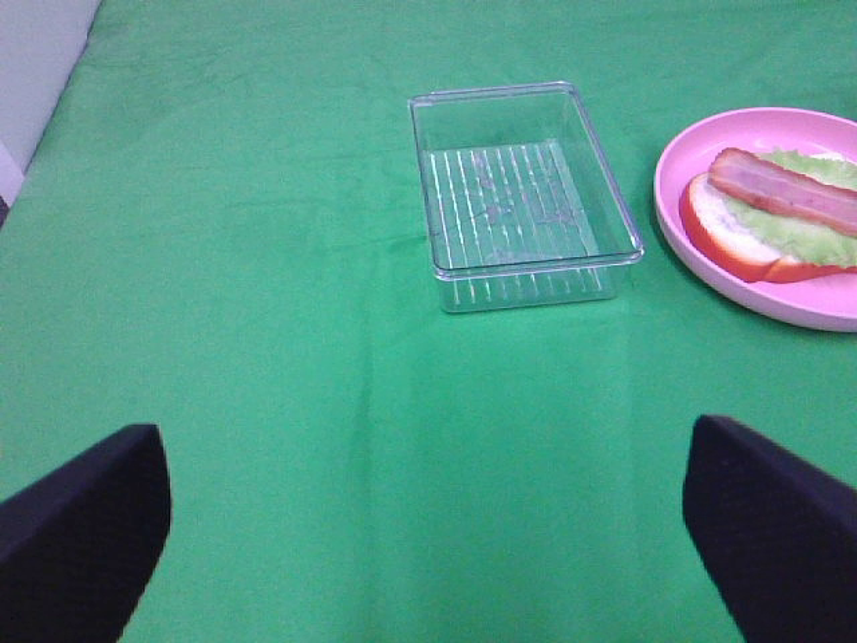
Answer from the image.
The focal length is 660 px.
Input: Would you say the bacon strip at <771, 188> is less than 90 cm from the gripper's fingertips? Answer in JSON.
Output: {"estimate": true}
